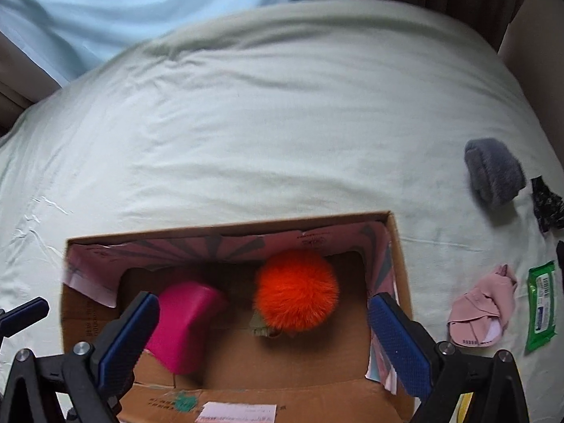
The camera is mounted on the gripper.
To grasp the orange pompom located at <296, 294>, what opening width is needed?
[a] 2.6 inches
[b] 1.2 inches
[a] 2.6 inches
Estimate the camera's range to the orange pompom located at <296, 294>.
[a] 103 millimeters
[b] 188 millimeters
[b] 188 millimeters
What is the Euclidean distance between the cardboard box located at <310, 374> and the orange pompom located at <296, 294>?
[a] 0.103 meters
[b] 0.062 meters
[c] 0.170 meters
[a] 0.103 meters
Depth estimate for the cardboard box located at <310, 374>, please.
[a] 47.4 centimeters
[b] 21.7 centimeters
[b] 21.7 centimeters
